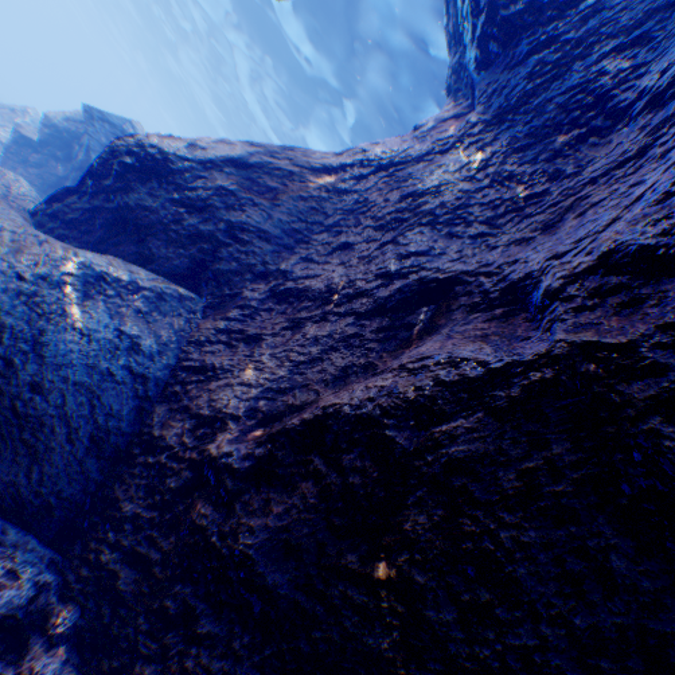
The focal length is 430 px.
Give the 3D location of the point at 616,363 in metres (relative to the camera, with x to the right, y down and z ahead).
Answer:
(0.97, 0.09, 1.44)

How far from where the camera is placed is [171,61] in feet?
119

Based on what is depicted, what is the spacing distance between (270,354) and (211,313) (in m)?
0.81

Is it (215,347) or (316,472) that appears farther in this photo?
(215,347)

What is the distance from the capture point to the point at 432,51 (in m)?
11.5

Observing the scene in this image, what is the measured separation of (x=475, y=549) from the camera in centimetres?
157

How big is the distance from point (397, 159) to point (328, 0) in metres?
13.2

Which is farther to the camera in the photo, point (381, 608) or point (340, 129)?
point (340, 129)

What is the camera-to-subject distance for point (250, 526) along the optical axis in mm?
2075

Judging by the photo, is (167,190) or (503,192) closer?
(503,192)

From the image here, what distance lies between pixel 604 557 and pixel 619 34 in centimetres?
332

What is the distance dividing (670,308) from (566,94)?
234cm

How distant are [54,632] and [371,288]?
105 inches

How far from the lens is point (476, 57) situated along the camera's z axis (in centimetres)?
394

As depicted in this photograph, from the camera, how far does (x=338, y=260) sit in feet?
11.7

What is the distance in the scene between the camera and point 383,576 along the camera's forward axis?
1736 mm

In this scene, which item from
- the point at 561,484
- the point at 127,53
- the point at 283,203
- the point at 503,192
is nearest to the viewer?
the point at 561,484

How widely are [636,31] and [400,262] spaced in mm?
2130

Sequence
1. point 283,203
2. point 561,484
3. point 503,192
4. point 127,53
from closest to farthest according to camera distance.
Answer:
point 561,484, point 503,192, point 283,203, point 127,53

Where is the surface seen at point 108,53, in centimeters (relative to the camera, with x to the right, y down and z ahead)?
(-3273, -4071, 6509)

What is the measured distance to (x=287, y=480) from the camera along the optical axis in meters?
2.12

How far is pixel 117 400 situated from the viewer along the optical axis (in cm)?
288

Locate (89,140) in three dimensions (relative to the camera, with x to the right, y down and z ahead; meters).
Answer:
(-4.41, -3.50, 8.06)
